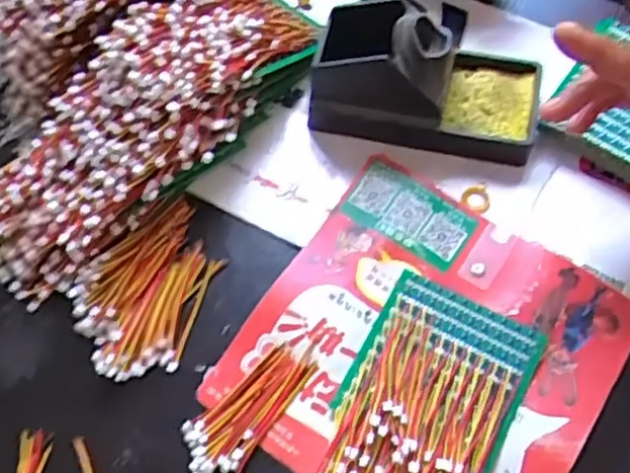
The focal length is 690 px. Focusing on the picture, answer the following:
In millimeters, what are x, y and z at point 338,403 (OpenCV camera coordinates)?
(13, 97, 401)

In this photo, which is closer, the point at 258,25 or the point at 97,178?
the point at 97,178

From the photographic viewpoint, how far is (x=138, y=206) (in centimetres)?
45.3

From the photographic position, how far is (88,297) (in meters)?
0.43

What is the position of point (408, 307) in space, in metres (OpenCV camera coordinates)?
(0.057, 0.043, 0.424)

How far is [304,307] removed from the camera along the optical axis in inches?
16.75

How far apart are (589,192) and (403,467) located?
0.709ft

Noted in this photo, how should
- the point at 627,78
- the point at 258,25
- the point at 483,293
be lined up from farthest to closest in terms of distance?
1. the point at 258,25
2. the point at 483,293
3. the point at 627,78

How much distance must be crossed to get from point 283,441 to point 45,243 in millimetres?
191

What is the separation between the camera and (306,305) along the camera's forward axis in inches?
16.78

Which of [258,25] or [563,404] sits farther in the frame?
[258,25]

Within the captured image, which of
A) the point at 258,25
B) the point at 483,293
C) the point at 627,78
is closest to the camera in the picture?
the point at 627,78

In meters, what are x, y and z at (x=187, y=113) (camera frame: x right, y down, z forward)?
(-0.080, -0.077, 0.436)

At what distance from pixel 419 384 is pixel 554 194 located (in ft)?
0.51

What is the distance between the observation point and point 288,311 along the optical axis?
16.72 inches

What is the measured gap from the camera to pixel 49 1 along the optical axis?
46.1 centimetres

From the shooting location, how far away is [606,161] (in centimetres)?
46.1

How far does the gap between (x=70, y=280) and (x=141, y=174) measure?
0.08 meters

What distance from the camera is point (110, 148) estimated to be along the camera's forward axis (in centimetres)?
43.0

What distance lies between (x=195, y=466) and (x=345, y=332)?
116mm

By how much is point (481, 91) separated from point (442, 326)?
16.7cm

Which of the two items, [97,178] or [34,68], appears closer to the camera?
[97,178]

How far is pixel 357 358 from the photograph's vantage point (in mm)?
412
